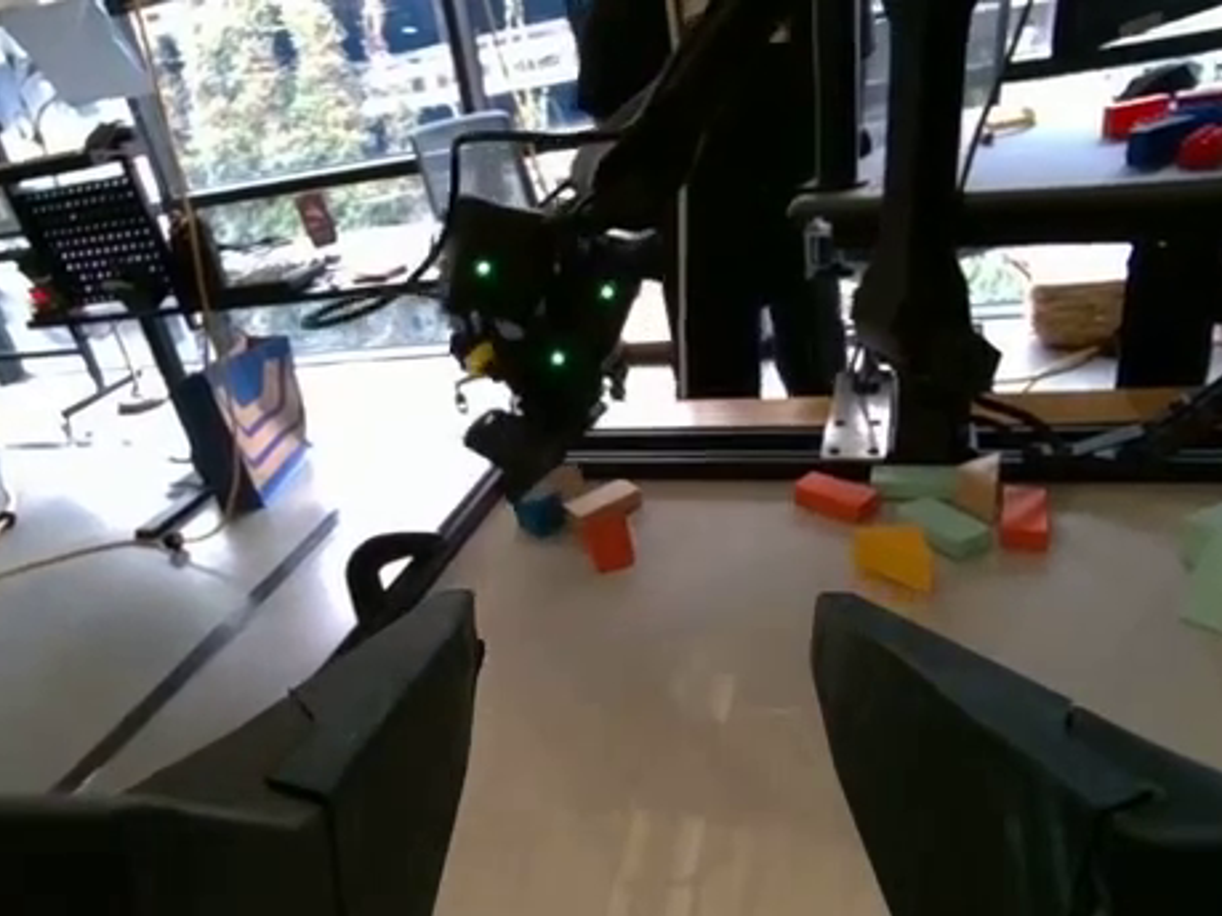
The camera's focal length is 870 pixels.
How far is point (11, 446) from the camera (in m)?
4.164
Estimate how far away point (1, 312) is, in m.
4.297
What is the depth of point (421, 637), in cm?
8.9
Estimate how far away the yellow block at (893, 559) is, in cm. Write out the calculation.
True size ≈ 5.1 cm
Opposite edges: (855, 559), (933, 559)
Size in the image = 933 - 855 = 78 px
Distance from the camera = focal length × true size / size in the image = 870 × 5.1 / 78 = 56.9 cm
